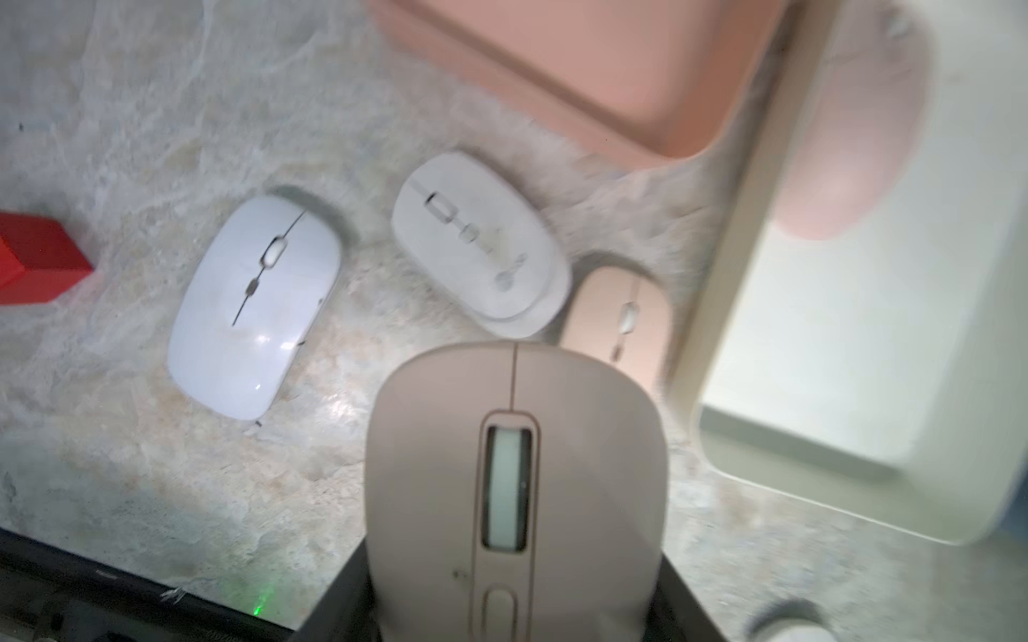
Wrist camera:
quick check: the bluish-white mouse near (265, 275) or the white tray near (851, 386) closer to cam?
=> The bluish-white mouse, it seems.
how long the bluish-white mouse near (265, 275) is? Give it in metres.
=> Best guess, 0.109 metres.
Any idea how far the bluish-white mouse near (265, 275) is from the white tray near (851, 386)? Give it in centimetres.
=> Looks like 34.6 centimetres.
